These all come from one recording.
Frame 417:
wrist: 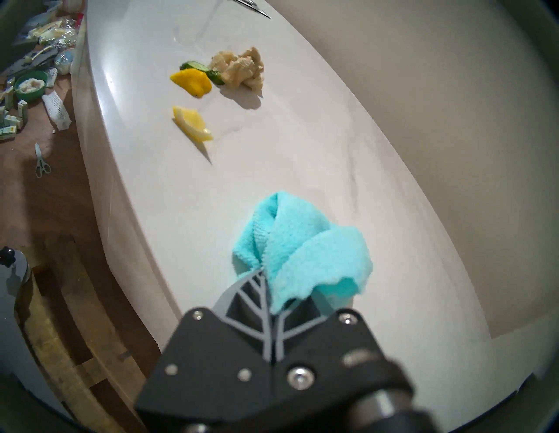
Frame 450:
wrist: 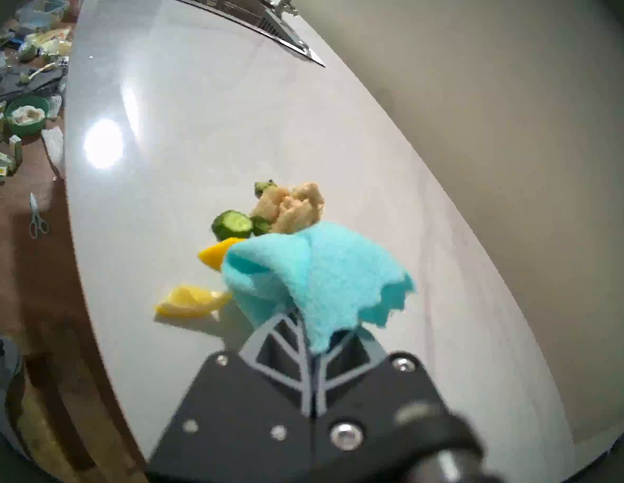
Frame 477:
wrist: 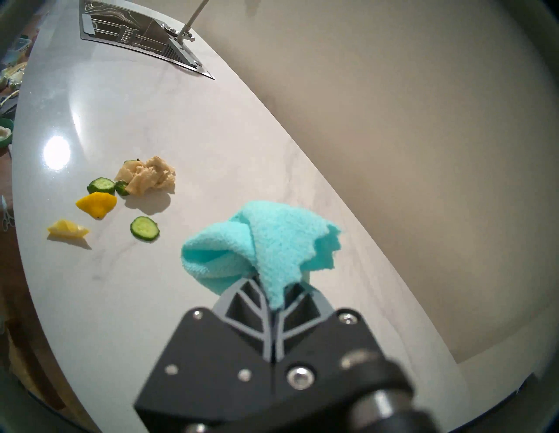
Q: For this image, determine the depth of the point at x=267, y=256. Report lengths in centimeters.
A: 9.6
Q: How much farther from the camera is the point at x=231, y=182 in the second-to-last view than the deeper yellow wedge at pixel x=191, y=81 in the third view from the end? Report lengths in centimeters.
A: 3.8
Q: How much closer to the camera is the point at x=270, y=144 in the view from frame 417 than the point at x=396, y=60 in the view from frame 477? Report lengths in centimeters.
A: 52.9
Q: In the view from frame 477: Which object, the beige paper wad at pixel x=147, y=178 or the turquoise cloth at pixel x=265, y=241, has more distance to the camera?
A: beige paper wad
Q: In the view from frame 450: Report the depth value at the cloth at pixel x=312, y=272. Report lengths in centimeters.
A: 9.0
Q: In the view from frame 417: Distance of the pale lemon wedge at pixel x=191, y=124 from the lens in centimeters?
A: 14.6
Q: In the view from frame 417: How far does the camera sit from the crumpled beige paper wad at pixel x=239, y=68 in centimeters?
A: 20.4
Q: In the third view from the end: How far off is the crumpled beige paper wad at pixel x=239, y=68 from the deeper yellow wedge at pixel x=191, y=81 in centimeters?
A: 5.8
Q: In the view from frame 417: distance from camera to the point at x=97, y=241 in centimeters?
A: 68.6
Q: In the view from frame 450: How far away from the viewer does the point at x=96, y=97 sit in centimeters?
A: 16.3
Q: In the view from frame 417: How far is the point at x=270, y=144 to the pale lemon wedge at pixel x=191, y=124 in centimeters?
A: 8.7
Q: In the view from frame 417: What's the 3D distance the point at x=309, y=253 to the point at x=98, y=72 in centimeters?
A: 18.9
